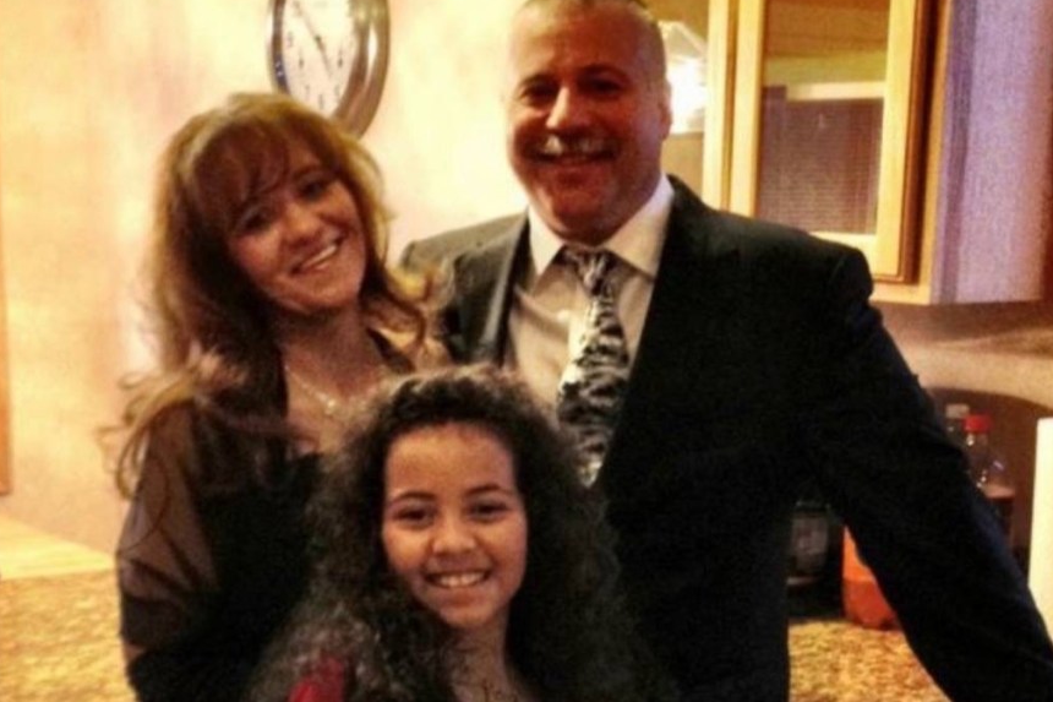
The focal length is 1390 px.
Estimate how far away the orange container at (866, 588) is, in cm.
180.3
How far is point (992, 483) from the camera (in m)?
1.79
